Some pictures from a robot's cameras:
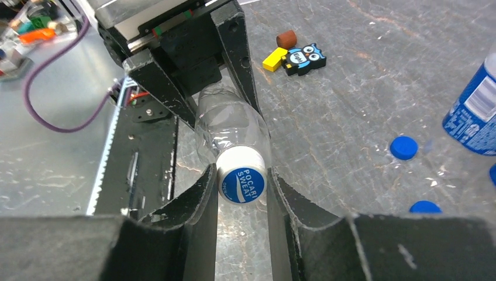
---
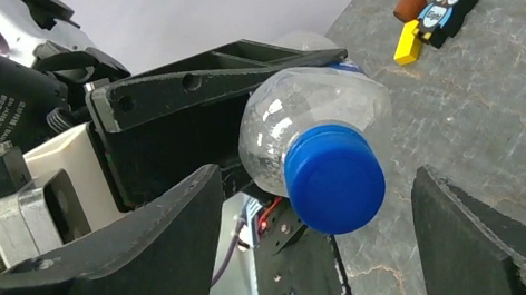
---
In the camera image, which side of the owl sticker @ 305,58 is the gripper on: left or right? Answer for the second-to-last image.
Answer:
left
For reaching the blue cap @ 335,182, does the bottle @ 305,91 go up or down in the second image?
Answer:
down
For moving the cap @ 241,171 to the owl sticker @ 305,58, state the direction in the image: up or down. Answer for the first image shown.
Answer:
up
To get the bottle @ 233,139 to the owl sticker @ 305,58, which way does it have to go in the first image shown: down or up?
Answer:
up
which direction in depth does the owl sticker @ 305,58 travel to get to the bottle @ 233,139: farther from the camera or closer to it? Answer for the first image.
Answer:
closer
